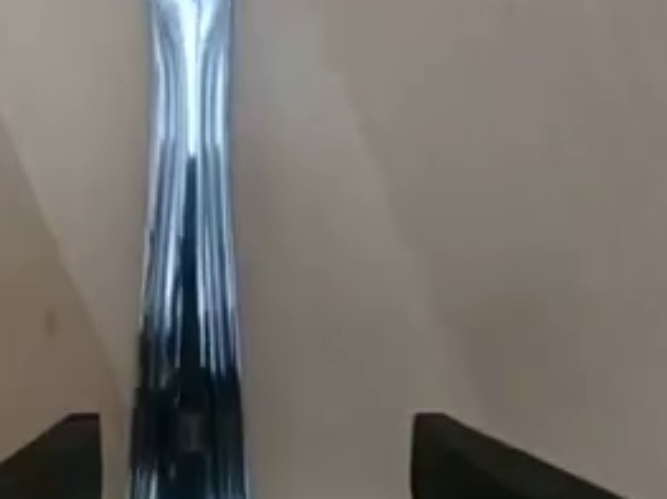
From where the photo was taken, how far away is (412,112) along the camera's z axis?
4.98 inches

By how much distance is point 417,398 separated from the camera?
12.7cm

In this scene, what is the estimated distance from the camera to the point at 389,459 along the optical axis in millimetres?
126

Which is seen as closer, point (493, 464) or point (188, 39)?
point (493, 464)

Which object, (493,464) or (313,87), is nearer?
(493,464)

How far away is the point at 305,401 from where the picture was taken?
12.4 centimetres

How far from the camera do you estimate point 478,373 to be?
12.9cm

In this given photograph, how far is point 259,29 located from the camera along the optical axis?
12.2cm

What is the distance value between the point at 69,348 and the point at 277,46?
0.05 m

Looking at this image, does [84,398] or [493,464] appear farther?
[84,398]

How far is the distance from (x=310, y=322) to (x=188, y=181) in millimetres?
28

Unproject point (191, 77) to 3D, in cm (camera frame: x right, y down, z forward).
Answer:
(-2.0, -2.4, 11.6)

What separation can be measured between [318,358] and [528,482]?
44 mm

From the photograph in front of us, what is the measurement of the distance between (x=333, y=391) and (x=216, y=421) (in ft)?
0.06

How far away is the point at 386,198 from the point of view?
0.13 meters

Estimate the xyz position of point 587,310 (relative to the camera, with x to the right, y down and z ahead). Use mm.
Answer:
(37, 9, 132)

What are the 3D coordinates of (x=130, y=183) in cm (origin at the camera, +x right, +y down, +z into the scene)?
(-3.0, -1.0, 11.8)

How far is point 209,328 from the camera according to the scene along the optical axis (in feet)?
0.38

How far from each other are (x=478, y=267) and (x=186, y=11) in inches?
2.24

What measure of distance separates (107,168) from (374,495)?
63mm

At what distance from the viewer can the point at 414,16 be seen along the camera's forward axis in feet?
0.41
